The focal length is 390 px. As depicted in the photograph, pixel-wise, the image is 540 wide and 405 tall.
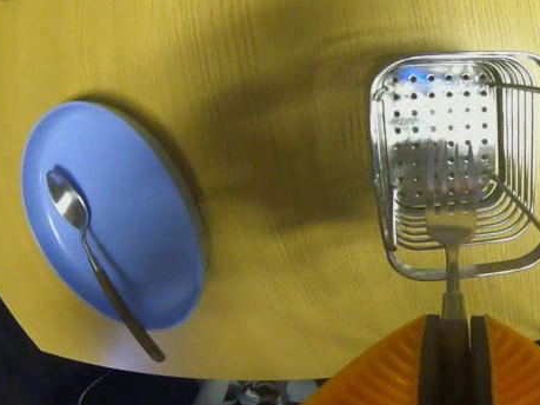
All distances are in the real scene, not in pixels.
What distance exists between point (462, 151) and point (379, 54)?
0.091m

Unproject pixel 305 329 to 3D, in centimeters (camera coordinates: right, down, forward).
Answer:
(2.2, 12.3, 32.0)

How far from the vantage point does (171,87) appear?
28.0 cm

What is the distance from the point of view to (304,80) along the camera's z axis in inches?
9.70

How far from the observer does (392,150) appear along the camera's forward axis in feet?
0.734

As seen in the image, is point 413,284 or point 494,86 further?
point 413,284

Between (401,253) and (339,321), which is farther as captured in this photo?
(339,321)

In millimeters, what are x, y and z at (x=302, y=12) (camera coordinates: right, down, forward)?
(10, -142, 231)

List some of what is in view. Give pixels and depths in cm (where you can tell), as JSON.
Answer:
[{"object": "wire cutlery holder", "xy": [407, 252]}, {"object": "spoon", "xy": [95, 260]}, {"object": "blue plate", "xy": [154, 205], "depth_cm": 30.7}, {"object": "fork", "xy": [451, 230]}]

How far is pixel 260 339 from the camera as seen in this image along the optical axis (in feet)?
1.107

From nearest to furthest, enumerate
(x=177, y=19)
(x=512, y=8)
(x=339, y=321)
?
(x=512, y=8) → (x=177, y=19) → (x=339, y=321)

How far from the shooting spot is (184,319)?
309mm

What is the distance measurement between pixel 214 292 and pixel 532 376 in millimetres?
281

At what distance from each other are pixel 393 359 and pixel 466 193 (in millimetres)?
158

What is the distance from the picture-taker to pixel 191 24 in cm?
25.9

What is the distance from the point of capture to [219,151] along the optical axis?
282 mm

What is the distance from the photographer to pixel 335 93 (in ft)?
0.798

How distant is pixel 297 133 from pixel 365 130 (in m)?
0.047
